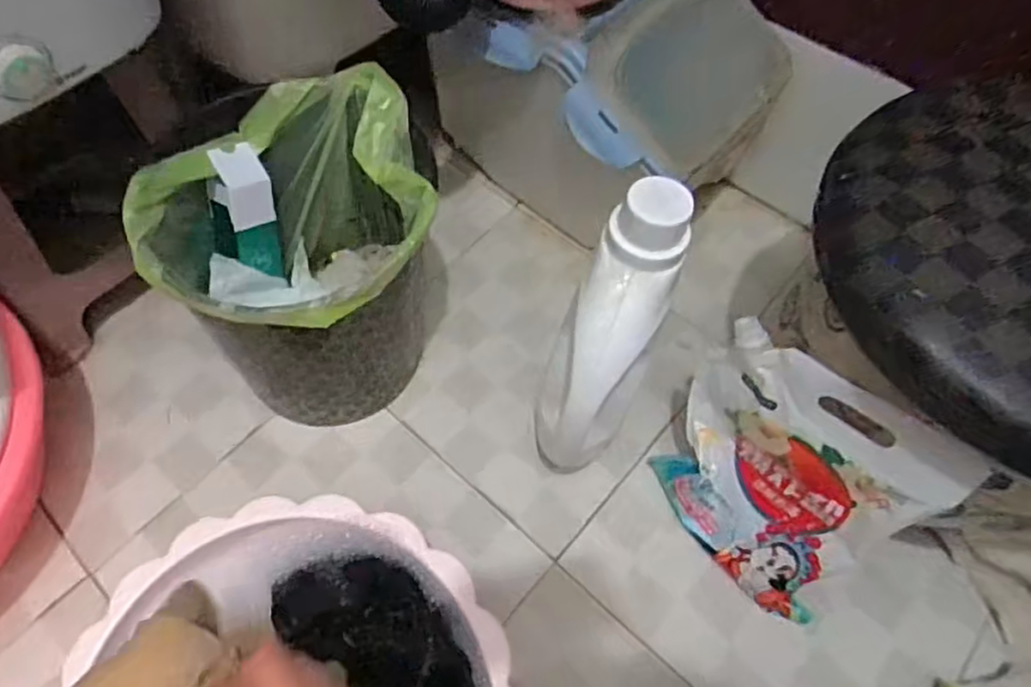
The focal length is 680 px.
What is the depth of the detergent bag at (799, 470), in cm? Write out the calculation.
Edges: (705, 359), (953, 509)
Real size ≈ 23.2 cm
Size in the image = √((953 - 705)² + (509 - 359)²) = 290 px
Depth = focal length · real size / size in the image = 680 · 23.2 / 290 = 54.4 cm
